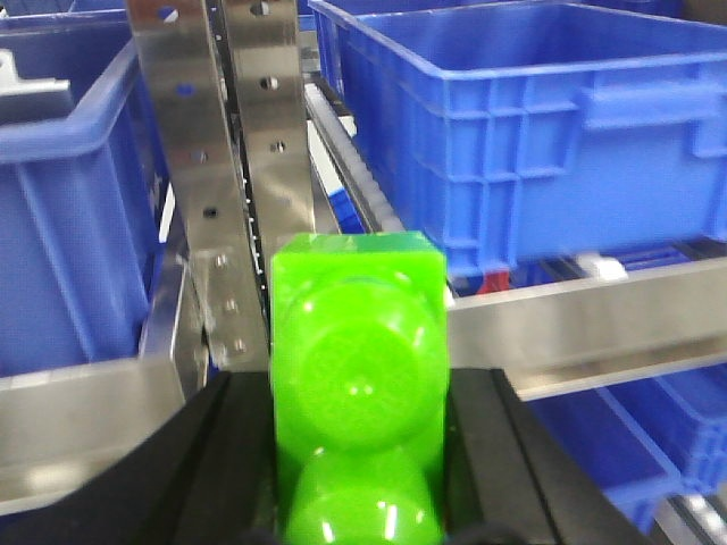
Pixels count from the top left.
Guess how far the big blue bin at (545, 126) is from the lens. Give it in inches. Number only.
16.1
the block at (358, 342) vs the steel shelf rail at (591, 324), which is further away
steel shelf rail
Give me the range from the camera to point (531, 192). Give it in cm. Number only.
43.5
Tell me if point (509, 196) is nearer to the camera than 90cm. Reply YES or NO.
YES
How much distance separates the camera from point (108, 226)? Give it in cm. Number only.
32.2
